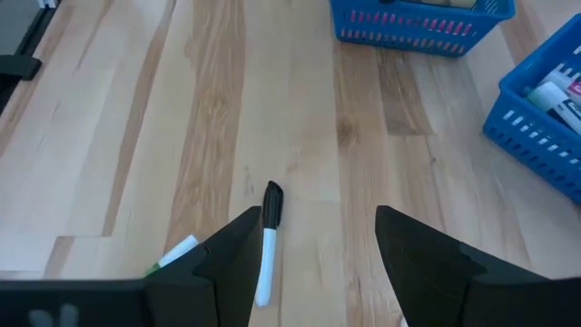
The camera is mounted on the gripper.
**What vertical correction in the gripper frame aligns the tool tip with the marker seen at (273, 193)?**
down: 44 mm

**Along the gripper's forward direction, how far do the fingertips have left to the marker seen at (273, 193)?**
106 mm

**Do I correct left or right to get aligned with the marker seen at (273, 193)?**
left

